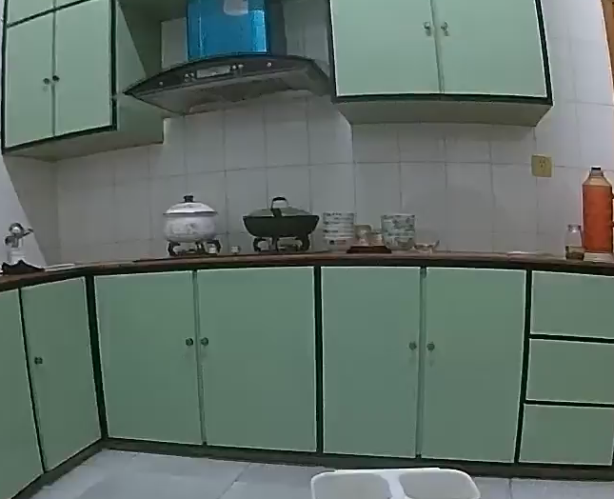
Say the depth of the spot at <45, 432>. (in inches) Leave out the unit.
73.8
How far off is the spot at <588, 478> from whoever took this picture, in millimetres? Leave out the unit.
1831
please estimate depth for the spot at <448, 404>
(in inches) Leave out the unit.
76.6
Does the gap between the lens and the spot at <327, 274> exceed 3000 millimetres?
no
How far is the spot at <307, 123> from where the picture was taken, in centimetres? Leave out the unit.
257.1
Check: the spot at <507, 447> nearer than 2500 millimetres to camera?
yes
